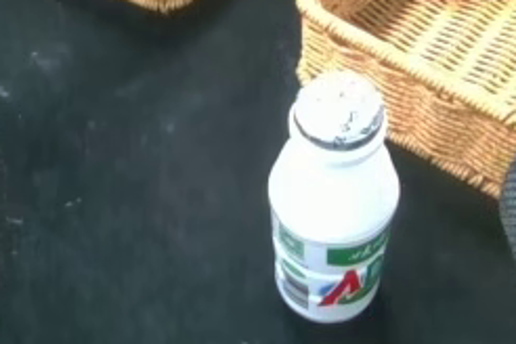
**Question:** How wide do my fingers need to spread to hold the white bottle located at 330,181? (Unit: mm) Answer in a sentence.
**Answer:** Side to side, the width of the white bottle located at 330,181 is about 49 mm.

